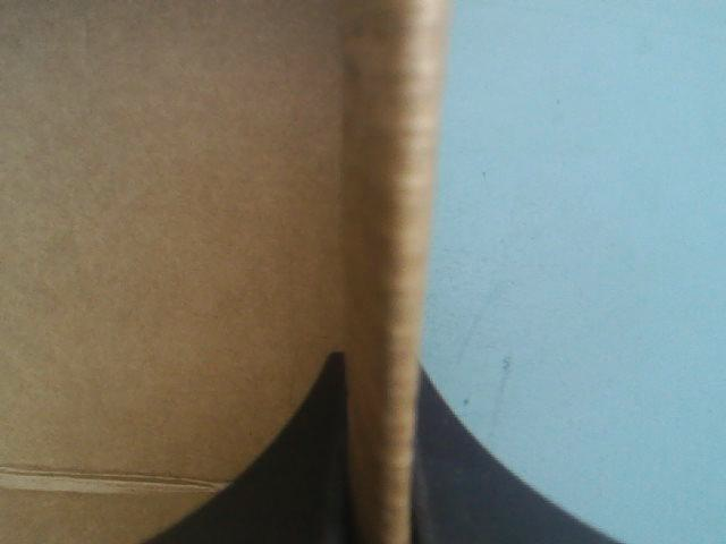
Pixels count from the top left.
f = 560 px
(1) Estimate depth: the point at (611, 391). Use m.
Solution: 0.382 metres
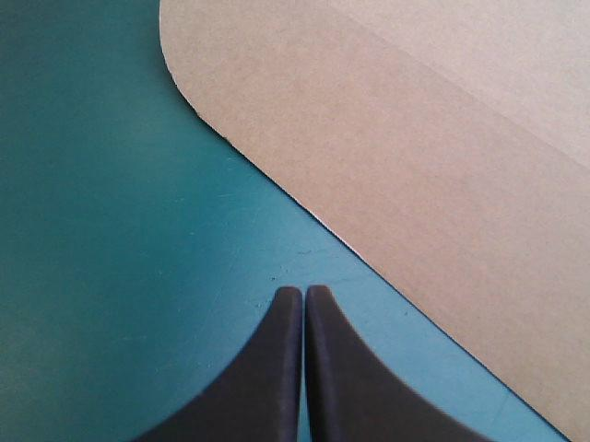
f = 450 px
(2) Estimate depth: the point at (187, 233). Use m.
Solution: 0.243 metres
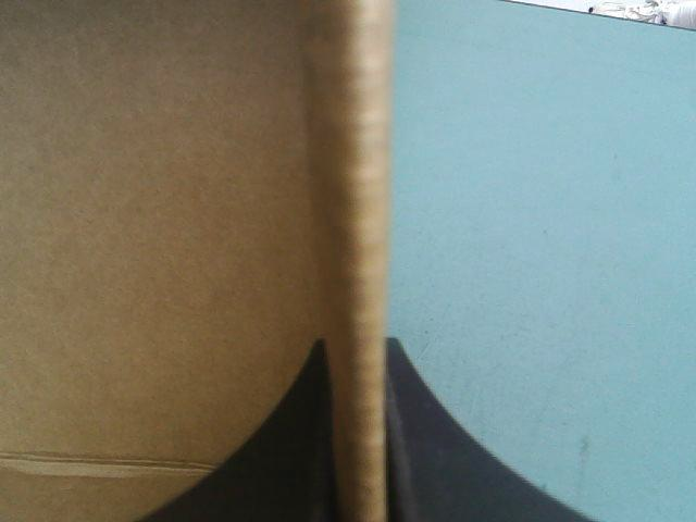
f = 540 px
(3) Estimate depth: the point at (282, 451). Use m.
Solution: 0.075 metres
